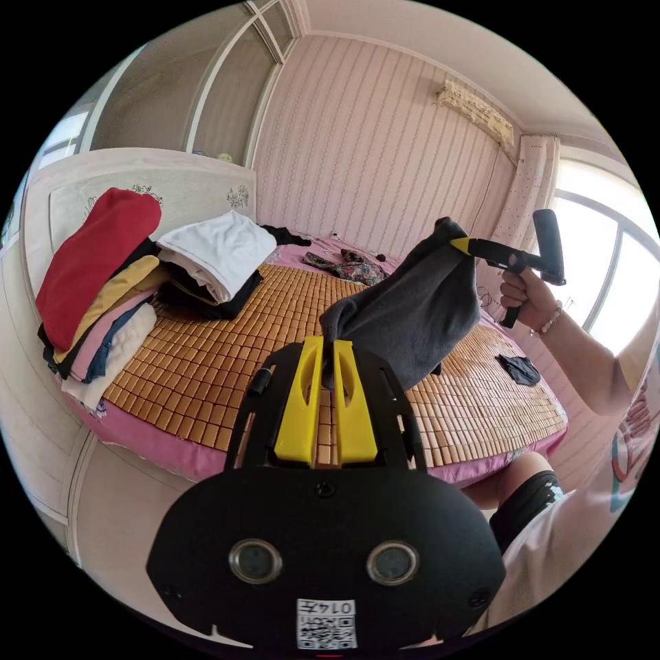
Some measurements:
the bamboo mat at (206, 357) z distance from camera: 40 centimeters
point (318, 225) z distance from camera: 193 centimeters
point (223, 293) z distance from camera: 40 centimeters
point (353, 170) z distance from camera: 156 centimeters
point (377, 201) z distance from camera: 176 centimeters
